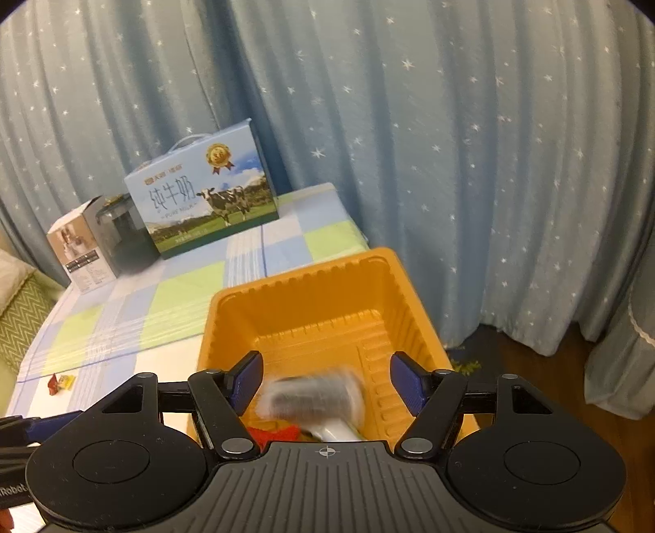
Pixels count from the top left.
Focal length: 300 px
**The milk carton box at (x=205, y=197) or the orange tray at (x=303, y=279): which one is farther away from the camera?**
The milk carton box.

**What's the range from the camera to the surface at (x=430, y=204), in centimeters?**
Roughly 75.3 cm.

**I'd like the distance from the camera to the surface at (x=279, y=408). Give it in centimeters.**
Roughly 25.0 cm.

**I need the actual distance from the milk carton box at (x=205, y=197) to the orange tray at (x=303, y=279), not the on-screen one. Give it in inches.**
Roughly 13.2 in.

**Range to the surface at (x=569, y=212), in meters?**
Roughly 0.655 m.

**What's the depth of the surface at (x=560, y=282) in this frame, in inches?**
Roughly 31.0 in.

